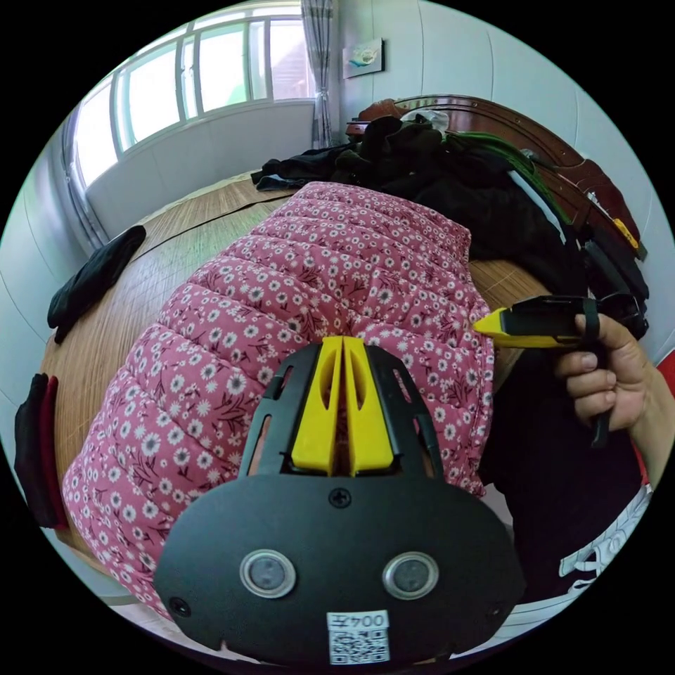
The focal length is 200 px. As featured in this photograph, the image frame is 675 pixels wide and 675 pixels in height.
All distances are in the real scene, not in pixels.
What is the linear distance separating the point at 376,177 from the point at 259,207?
1.201ft

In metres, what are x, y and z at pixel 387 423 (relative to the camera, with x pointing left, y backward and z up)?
(-0.019, -0.074, -0.031)

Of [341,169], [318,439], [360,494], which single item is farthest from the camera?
[341,169]

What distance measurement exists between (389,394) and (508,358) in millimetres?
239

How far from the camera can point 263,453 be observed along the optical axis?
61 mm

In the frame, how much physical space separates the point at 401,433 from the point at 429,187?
0.552 metres

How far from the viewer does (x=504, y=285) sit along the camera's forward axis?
0.300 m

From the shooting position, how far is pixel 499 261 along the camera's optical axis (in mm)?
352

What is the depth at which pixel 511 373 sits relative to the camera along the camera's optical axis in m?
0.196

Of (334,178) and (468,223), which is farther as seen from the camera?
(334,178)

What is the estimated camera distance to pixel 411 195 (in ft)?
1.291

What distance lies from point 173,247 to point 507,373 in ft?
2.568

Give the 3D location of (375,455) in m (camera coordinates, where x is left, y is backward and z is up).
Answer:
(-0.012, -0.063, -0.039)

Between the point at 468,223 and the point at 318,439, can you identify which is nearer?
the point at 318,439

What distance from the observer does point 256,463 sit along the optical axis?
0.060 metres

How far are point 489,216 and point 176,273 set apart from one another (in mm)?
715

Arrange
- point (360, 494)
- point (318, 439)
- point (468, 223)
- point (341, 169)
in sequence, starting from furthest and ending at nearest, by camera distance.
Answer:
point (341, 169)
point (468, 223)
point (318, 439)
point (360, 494)

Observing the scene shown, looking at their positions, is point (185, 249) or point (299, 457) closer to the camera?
point (299, 457)

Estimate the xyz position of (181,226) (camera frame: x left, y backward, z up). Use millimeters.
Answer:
(566, -493, 420)

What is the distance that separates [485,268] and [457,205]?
0.517ft

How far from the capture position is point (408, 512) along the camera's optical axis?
4.1 cm

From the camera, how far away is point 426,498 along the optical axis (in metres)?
0.044

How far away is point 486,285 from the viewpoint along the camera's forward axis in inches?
11.66
